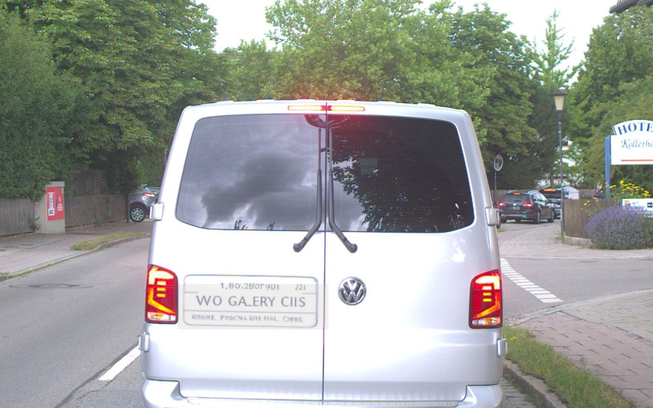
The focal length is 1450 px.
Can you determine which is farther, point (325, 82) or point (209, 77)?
point (325, 82)

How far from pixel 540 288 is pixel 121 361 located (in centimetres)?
1030

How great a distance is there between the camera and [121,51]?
44.7m

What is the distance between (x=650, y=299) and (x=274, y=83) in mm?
62048

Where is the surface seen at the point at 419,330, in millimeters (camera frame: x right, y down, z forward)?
(446, 600, 6983)

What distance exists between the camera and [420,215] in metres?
6.95

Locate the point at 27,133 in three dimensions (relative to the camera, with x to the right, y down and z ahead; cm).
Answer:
(-809, -190, 3919)

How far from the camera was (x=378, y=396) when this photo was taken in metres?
6.93

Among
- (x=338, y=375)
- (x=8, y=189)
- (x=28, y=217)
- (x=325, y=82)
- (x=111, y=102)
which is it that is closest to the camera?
(x=338, y=375)

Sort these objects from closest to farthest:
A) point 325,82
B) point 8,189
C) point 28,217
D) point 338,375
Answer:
point 338,375 → point 8,189 → point 28,217 → point 325,82

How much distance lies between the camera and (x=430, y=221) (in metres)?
6.91

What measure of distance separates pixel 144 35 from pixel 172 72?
1.54m

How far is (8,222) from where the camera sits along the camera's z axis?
3785 cm

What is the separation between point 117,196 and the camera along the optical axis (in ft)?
170

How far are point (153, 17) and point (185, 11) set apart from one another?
295 cm

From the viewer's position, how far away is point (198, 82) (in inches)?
1859

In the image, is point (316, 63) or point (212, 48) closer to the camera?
point (212, 48)

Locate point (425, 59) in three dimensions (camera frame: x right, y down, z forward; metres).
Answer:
(5.34, -7.78, 78.98)

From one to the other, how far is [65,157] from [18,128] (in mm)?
5391

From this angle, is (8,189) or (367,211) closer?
(367,211)

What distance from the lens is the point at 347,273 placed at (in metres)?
6.98

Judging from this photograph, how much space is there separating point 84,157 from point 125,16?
455 cm

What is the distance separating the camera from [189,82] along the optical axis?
46388 mm
